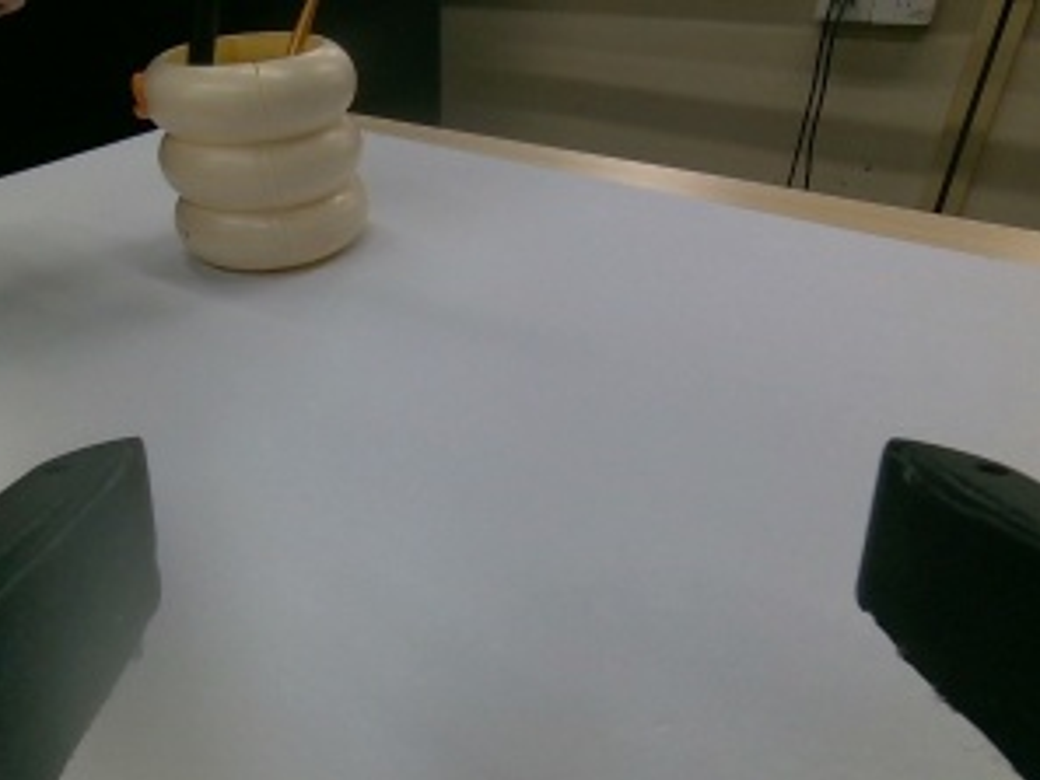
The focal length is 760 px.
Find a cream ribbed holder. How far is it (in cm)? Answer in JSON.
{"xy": [264, 141], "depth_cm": 34.7}
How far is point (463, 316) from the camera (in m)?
0.337
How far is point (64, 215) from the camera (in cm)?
47.7
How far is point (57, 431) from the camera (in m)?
0.284
